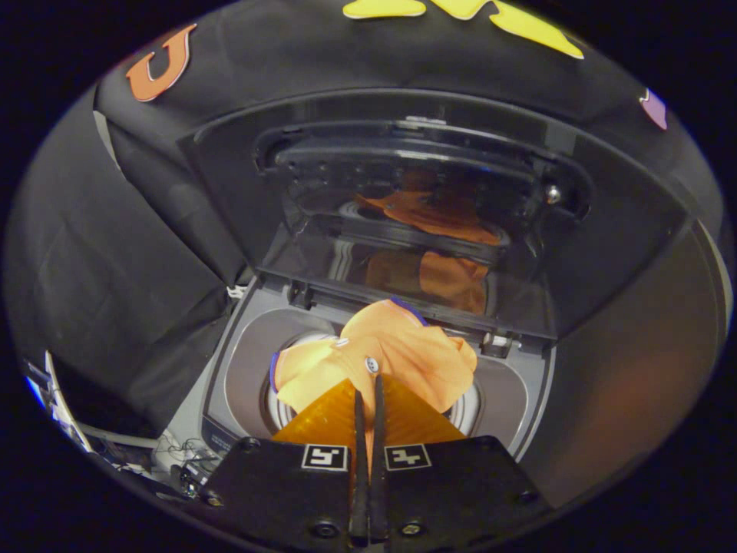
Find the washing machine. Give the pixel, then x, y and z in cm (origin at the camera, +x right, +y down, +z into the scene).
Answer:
[242, 369], at (-15.2, 12.7, 25.0)

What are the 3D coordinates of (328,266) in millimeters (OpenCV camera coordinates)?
(-37, -10, 225)

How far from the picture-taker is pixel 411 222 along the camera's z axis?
0.480ft

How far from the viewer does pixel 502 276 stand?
157 millimetres

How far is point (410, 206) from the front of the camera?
13.6 cm

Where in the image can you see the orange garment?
(381, 353)

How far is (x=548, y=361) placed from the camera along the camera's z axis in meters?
0.19

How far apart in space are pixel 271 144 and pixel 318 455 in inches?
7.03

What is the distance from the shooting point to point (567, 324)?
16.9 cm

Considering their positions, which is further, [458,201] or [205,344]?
[205,344]

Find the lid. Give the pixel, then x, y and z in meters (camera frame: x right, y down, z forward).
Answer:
(411, 207), at (0.025, -0.045, 0.136)

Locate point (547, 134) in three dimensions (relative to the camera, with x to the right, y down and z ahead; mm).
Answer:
(78, -72, 67)

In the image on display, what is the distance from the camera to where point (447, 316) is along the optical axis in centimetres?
22.4

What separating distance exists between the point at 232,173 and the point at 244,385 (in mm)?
259

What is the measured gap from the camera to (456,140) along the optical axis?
3.57 inches

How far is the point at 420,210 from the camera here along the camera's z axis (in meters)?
0.14

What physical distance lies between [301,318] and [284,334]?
3.3 cm

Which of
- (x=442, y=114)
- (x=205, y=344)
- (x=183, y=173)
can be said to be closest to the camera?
(x=442, y=114)

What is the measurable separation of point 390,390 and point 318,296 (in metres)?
0.19

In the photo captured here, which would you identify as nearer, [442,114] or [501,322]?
[442,114]
